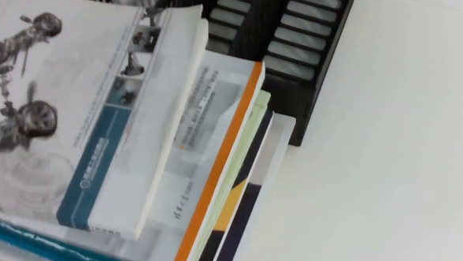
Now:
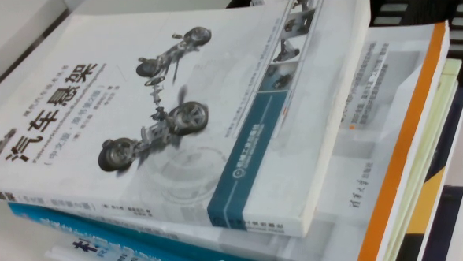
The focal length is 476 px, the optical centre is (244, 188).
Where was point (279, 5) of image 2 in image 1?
[129, 10]
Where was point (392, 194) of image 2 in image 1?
[204, 210]
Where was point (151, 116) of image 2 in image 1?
[0, 110]
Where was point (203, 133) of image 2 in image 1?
[52, 138]
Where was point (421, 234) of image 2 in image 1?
[222, 231]
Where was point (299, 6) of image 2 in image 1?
[147, 19]
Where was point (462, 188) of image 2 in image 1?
[259, 186]
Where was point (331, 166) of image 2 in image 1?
[162, 181]
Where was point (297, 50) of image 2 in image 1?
[142, 68]
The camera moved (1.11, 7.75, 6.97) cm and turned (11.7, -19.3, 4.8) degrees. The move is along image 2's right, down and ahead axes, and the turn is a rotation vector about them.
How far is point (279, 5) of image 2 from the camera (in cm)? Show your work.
In image 1: (129, 10)
Lens distortion: small
Corrected for the turn = (129, 10) rotated by (-11.7, 19.3, -4.8) degrees = (284, 121)
Shift in y = 121 - 5 = 116 px
Pixels from centre = 121 - 188 = -67 px
Depth = (focal length × move down - pixels from centre × move ahead) / shift = (476 × 7.75 - (-67) × 6.97) / 116 = (3689 - (-466.99)) / 116 = 4155.99 / 116 = 35.8 cm
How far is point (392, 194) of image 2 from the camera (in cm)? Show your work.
In image 1: (204, 210)
Lens distortion: small
Corrected for the turn = (204, 210) rotated by (-11.7, 19.3, -4.8) degrees = (375, 309)
Shift in y = 309 - 194 = 115 px
Pixels from centre = 309 - 188 = 121 px
Depth = (focal length × move down - pixels from centre × move ahead) / shift = (476 × 7.75 - 121 × 6.97) / 115 = (3689 - 843.37) / 115 = 2845.63 / 115 = 24.7 cm
